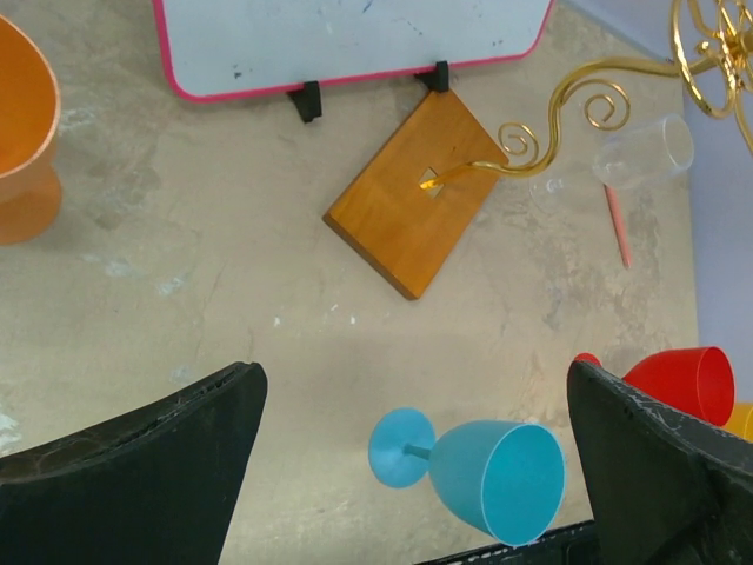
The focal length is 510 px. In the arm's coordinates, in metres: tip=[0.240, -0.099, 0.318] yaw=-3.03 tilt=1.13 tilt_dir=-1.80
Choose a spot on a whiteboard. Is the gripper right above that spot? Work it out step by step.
Whiteboard: pixel (247, 47)
Going straight down, the gripper lands at: (202, 379)
Offset right in the picture ≈ -0.003 m
Offset up in the picture ≈ 0.251 m
Picture right, in the arm's axes = (cos(yaw), sin(yaw)) = (cos(-3.03), sin(-3.03)) = (-0.994, -0.111)
Picture up, in the arm's axes = (-sin(yaw), cos(yaw)) = (0.111, -0.994)
Move = offset right * picture right + offset up * picture up = -0.003 * (-0.994, -0.111) + 0.251 * (0.111, -0.994) = (0.031, -0.249) m
New position = tip + move = (0.240, -0.099) + (0.031, -0.249) = (0.271, -0.348) m
Length of the move = sqrt(0.031^2 + (-0.249)^2) = 0.251 m
Lined up (within 0.02 m)? 0.251 >= 0.02, so no
